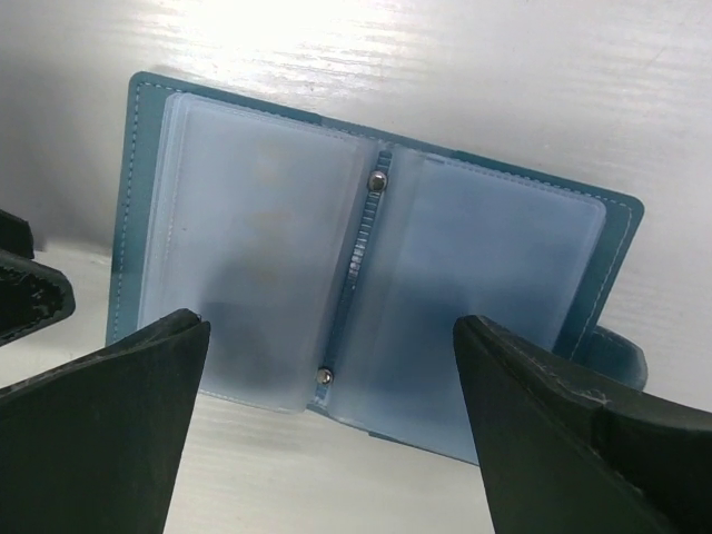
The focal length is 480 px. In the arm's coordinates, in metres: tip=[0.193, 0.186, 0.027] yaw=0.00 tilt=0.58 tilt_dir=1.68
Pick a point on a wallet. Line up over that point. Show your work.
Wallet: pixel (335, 234)
Going straight down, the gripper lands at: (332, 306)
Offset right in the picture ~ 0.001 m
Offset up in the picture ~ 0.025 m
Picture right, in the arm's axes = (cos(yaw), sin(yaw)) = (cos(0.00), sin(0.00)) = (1.000, 0.000)
Picture up, in the arm's axes = (-sin(yaw), cos(yaw)) = (0.000, 1.000)
Move = offset right * picture right + offset up * picture up = 0.001 * (1.000, 0.000) + 0.025 * (0.000, 1.000) = (0.001, 0.025) m
Target = tip + move = (0.193, 0.186) + (0.001, 0.025) = (0.194, 0.211) m
Length of the move = sqrt(0.001**2 + 0.025**2) = 0.025 m
Lined up before the move (within 0.02 m)? 0.025 >= 0.02, so no
